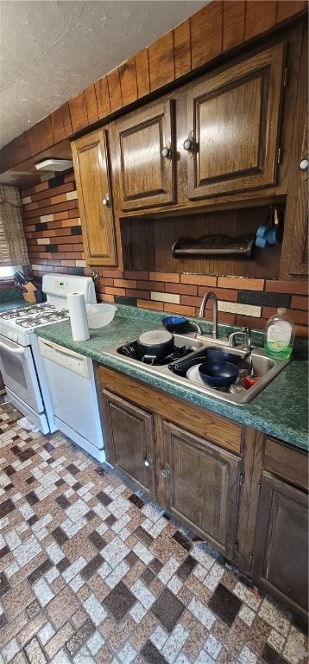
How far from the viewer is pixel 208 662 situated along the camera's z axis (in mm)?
949

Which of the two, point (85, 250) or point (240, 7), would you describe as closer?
point (240, 7)

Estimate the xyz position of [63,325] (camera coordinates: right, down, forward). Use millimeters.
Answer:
(-631, -45, 1854)

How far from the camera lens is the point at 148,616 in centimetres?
108

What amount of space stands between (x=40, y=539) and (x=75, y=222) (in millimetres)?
2183

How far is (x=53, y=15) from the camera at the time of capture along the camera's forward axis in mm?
935

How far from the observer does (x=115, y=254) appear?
1566 millimetres

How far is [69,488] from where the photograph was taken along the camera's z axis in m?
1.66

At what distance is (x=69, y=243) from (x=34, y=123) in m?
0.87

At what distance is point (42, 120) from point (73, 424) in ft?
6.52

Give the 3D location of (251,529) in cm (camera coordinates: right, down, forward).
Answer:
(37, 75, 102)

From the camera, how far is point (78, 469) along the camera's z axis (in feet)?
5.90

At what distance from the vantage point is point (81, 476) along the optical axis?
1.74 meters

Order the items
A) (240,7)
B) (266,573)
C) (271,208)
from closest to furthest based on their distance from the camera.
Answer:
(240,7) → (266,573) → (271,208)

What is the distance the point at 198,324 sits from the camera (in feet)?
5.09

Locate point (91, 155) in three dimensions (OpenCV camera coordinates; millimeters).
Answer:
(-347, -978, 1481)

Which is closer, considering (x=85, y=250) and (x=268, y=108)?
(x=268, y=108)

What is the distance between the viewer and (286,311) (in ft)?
4.04

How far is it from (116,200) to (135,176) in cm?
19

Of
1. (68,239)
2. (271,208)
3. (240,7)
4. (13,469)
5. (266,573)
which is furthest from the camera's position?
(68,239)

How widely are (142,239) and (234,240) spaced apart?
59 centimetres

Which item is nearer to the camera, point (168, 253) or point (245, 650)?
point (245, 650)

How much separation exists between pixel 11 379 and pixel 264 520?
2114 millimetres
